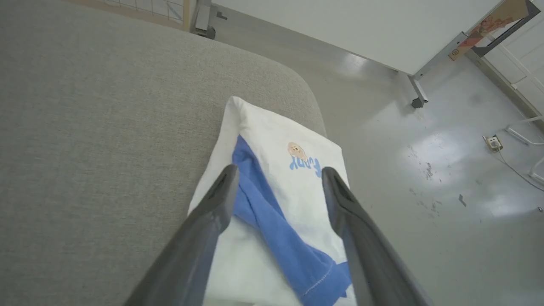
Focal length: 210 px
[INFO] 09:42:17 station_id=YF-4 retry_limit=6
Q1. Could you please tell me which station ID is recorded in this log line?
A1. The recorded station ID is YF-4.

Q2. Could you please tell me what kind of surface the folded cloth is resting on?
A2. It is resting on a grey surface with a rounded corner that looks covered in fabric.

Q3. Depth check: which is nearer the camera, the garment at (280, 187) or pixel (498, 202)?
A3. garment at (280, 187)

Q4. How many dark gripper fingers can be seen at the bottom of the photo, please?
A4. Two gripper fingers

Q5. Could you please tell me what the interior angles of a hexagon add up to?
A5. 720 degrees

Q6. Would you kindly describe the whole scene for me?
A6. A white and blue piece of folded cloth with a small printed design lies near the edge of a grey surface, with dark gripper fingers reaching over it. Beyond the edge there is a shiny, pale floor with a few marks on it. A white panel, caster wheels and some cables can be seen in the background.

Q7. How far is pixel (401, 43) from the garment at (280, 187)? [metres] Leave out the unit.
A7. 1.166

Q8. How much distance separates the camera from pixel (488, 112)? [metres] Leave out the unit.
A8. 1.547

